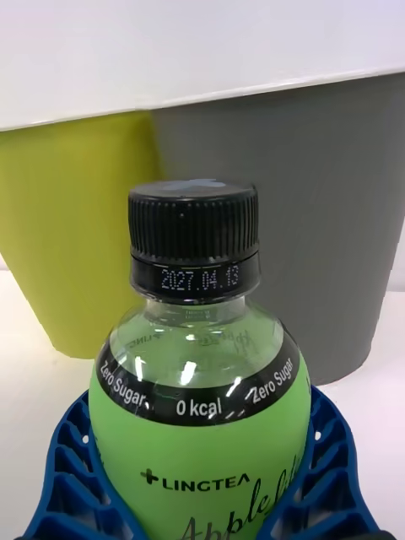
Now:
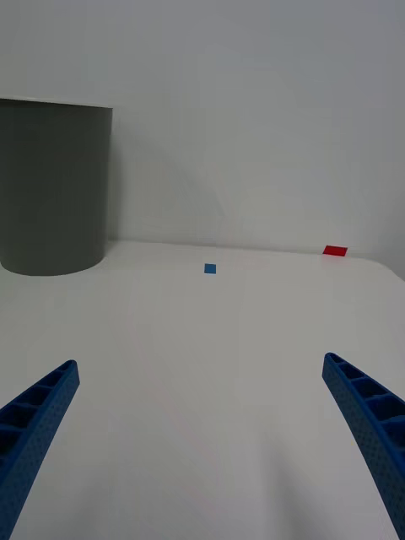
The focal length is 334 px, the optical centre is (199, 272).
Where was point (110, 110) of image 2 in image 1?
out of view
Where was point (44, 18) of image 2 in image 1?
out of view
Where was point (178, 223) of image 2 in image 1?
out of view
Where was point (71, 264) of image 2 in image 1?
[338, 368]
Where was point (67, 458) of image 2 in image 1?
out of view
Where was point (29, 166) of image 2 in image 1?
[297, 221]
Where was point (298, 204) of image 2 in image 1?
out of view
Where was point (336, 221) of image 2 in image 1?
out of view
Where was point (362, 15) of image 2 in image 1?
out of view
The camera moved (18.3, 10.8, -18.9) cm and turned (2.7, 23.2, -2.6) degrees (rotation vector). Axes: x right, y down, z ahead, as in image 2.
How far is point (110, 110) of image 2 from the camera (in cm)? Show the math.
In image 1: out of view, so can't triangulate
Depth by eye ~ 44.9 cm
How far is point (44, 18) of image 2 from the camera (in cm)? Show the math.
In image 1: out of view, so can't triangulate
Depth by eye ~ 48.0 cm
